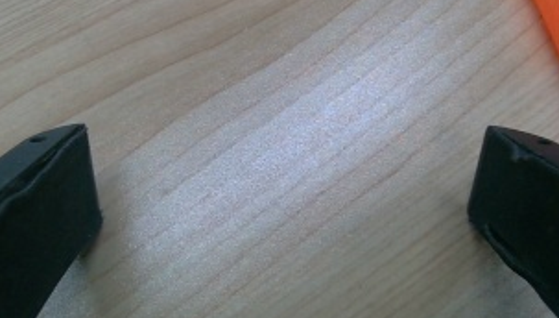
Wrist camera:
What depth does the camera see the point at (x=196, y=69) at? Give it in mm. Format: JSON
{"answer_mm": 113}
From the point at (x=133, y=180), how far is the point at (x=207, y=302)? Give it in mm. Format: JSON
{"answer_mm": 35}
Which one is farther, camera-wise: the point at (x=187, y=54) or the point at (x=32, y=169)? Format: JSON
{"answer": "point at (x=187, y=54)"}
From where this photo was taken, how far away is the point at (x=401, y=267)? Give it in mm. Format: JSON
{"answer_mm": 97}
